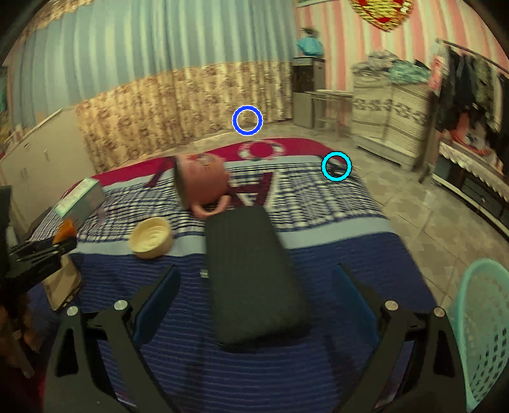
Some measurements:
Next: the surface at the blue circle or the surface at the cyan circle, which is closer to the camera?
The surface at the cyan circle is closer.
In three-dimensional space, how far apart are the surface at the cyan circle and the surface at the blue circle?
roughly 248.7 cm
